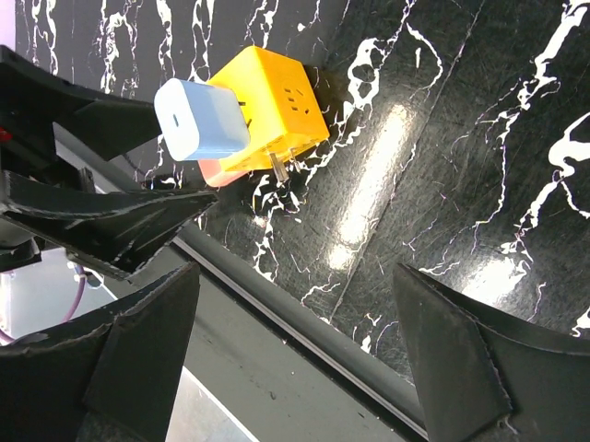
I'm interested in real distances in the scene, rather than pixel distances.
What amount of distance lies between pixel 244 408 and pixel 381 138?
289 mm

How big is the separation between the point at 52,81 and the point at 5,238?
10.6cm

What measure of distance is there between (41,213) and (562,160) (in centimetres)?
26.3

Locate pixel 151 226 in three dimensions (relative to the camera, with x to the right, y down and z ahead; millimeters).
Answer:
(-96, 1, 235)

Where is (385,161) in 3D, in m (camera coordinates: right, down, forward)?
(0.058, -0.042, 0.240)

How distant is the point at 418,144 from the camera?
8.90 inches

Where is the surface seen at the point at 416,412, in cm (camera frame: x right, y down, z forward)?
(8.6, 13.7, 26.2)

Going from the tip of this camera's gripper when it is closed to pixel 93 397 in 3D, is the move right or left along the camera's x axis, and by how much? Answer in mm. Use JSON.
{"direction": "left", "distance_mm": 41}

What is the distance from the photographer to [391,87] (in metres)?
0.23

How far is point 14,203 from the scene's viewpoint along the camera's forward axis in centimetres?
16.1

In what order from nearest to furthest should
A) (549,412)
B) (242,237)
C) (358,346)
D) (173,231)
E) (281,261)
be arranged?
(549,412), (173,231), (358,346), (281,261), (242,237)

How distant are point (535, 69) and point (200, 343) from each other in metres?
0.36

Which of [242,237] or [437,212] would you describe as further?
[242,237]

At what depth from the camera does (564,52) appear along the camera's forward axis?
17.9 cm

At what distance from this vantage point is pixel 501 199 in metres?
0.21

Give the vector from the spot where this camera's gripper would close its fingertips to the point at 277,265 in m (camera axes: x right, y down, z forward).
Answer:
(-0.016, 0.015, 0.158)

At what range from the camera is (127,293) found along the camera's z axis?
446 millimetres

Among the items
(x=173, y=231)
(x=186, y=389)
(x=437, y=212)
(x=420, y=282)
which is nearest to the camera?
(x=420, y=282)

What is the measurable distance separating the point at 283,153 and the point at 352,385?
0.19 metres

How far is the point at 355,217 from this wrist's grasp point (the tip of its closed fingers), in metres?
0.12

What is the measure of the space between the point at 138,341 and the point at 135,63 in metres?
0.36

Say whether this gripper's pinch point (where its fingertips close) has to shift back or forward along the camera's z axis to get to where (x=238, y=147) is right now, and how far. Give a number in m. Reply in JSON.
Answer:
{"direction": "forward", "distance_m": 0.062}

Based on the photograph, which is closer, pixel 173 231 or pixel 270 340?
pixel 173 231

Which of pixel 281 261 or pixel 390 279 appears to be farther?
pixel 281 261

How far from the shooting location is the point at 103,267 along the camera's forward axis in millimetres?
221

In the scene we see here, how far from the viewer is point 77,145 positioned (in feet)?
1.50

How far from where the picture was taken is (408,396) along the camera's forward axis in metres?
0.26
